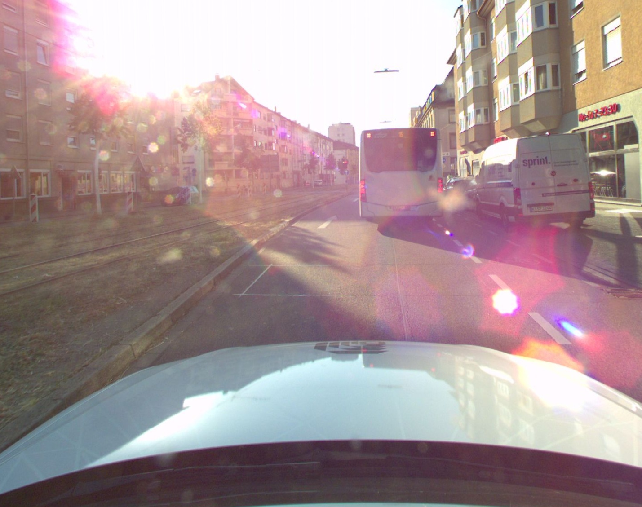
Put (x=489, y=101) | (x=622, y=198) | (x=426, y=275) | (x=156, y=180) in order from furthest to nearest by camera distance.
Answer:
1. (x=156, y=180)
2. (x=489, y=101)
3. (x=622, y=198)
4. (x=426, y=275)

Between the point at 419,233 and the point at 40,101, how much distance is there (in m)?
29.0

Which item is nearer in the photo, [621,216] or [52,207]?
[621,216]

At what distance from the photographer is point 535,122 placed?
19.3m

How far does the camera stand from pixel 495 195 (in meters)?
12.5

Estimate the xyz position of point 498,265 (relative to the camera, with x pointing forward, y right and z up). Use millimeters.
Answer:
(7615, 3136, -185)

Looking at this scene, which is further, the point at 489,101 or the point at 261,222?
the point at 489,101

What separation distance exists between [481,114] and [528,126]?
10462 millimetres

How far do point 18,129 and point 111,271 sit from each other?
86.4 feet

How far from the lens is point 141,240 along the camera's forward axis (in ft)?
40.6

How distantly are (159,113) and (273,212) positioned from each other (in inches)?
1142

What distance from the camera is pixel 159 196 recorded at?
148ft

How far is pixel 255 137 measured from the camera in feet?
247

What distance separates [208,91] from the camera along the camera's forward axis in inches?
2624

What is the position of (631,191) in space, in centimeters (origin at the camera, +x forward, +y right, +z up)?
(1386, 1039, 199)

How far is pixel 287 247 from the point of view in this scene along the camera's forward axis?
1025cm

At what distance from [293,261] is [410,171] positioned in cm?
572

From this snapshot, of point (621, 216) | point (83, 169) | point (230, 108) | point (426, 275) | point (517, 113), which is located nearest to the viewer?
point (426, 275)

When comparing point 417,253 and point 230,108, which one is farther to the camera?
point 230,108

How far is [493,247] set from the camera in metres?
9.48

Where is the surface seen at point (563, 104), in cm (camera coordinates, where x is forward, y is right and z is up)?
(1796, 1082, 643)

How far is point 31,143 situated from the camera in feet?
93.7

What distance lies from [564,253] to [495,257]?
1.50 meters
